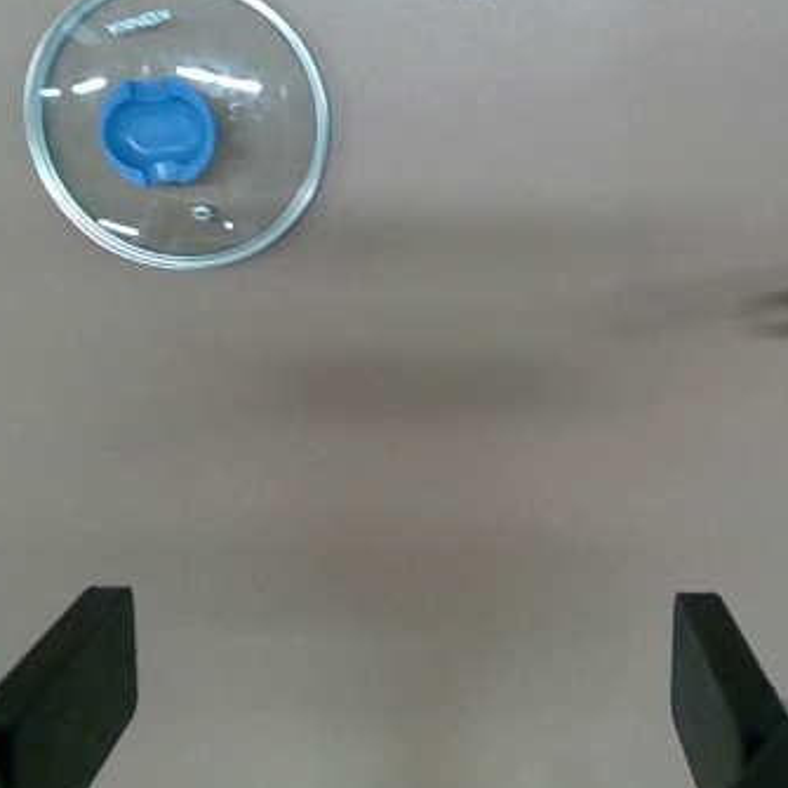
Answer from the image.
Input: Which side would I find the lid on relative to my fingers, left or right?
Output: left
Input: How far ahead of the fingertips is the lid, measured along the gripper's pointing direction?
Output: approx. 32.0 centimetres
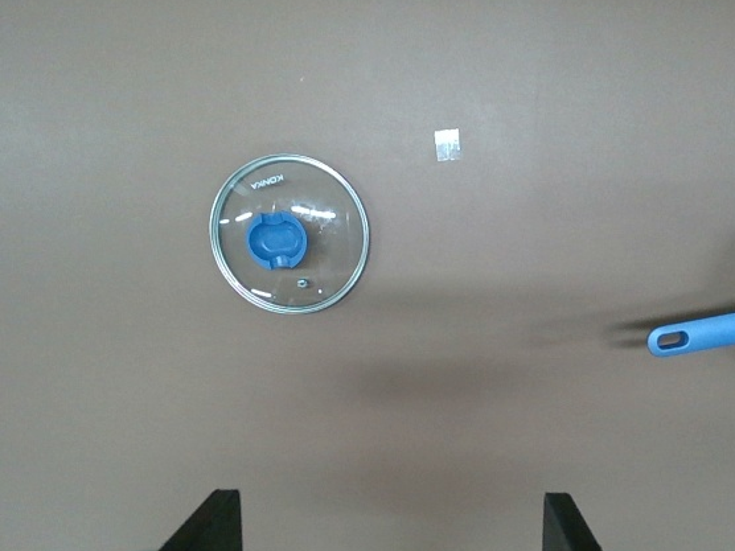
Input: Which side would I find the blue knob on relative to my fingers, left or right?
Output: left
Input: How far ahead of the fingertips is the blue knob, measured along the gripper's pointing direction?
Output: approx. 34.9 centimetres
